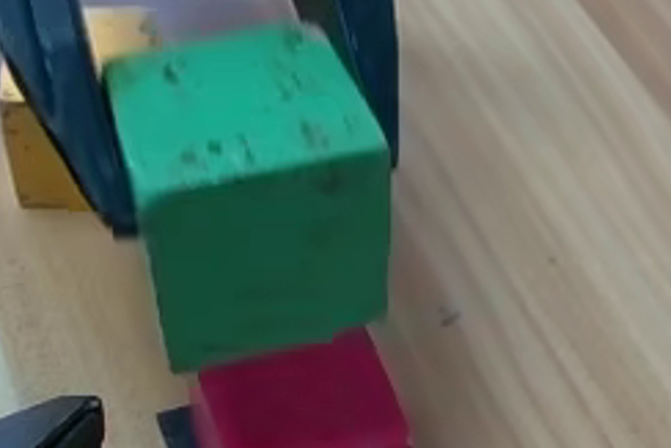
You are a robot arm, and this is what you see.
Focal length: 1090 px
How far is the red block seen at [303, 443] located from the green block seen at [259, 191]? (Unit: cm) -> 7.3 centimetres.
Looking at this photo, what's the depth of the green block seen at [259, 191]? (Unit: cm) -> 17.0 centimetres.
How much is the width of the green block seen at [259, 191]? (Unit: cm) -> 4.1 centimetres.
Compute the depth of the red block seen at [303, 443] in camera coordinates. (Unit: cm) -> 22.9 centimetres.
